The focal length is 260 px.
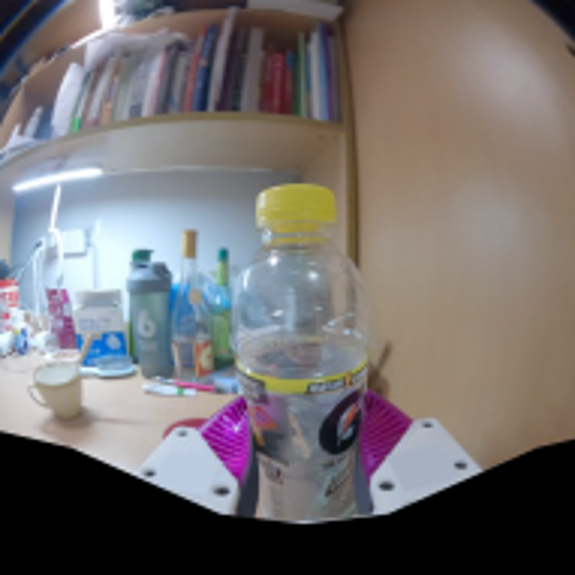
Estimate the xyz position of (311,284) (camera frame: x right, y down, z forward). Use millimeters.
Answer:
(8, -1, 90)

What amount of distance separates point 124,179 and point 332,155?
0.646 m

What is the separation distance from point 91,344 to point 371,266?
59.2cm

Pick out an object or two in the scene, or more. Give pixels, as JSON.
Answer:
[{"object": "light wood desk", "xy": [88, 425]}]

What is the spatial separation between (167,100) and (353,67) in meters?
0.385

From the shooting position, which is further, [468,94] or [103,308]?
[103,308]

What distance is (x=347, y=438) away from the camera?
0.318 ft

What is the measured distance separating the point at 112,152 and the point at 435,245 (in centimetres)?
60.2

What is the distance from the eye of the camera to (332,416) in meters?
0.091

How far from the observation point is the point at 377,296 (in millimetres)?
380

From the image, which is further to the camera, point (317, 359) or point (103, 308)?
point (103, 308)

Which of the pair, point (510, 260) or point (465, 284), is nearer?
point (510, 260)

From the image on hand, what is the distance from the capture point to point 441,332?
0.816 ft

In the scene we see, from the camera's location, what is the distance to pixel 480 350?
0.628 feet

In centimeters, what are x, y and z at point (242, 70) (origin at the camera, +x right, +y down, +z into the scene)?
(-9.8, -42.1, 37.4)

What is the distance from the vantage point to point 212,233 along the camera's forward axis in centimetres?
75.4

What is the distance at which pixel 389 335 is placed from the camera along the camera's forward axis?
34.8 cm

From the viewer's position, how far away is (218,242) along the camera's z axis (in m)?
0.761
